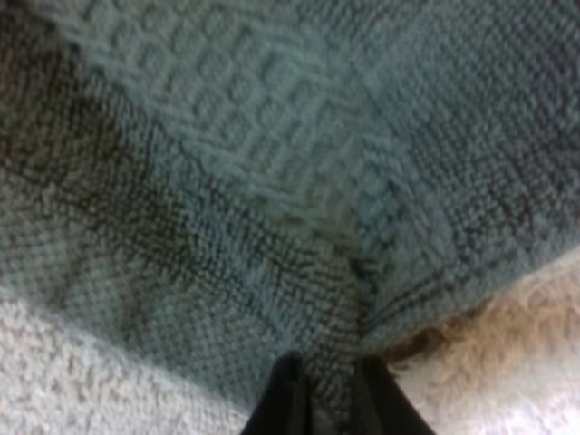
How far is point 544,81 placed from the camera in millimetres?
82

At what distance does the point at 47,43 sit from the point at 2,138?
1.6 centimetres

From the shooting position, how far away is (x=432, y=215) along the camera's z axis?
8.6 cm

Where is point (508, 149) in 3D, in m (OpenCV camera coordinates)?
(0.031, -0.012, 0.084)

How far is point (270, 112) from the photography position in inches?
3.26

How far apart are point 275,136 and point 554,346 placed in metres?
0.061

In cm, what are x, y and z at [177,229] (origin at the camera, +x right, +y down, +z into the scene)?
(-2.1, 0.0, 9.1)

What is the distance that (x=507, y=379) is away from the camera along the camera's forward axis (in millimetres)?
100

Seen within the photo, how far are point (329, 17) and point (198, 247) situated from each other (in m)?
0.042

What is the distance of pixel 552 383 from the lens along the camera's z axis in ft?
0.327

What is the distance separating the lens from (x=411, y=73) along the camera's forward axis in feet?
0.269

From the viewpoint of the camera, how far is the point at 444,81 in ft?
0.269

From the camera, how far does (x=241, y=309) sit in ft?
0.308

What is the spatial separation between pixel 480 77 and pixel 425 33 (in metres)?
0.010

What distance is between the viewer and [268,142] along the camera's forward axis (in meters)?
0.084

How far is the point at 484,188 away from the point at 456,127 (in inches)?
0.41

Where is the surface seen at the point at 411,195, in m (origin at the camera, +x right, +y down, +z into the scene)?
(0.017, -0.005, 0.086)

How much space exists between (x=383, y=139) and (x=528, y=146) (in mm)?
22
